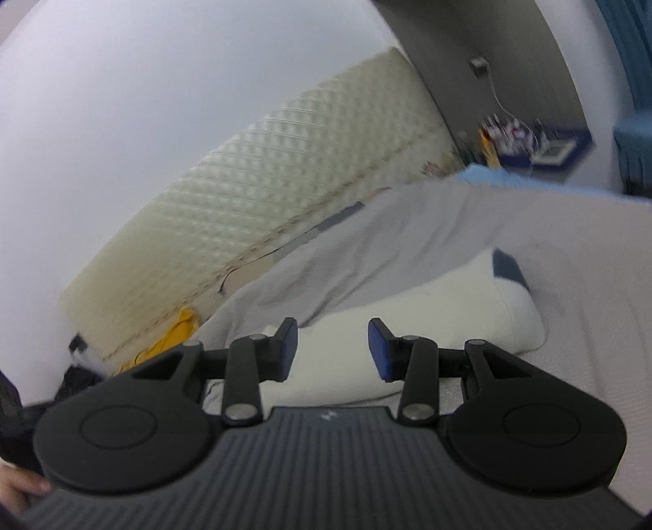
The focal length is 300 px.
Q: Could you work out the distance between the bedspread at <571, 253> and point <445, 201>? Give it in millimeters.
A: I'd say 379 mm.
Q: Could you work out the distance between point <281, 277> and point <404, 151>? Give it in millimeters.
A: I'd say 632 mm.
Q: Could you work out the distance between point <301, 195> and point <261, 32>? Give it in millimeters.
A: I'd say 707 mm.
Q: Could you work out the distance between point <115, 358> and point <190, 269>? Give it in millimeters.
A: I'd say 610 mm.
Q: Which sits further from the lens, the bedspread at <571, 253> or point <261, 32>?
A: Point <261, 32> is the farther one.
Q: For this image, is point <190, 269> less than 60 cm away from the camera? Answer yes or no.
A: No
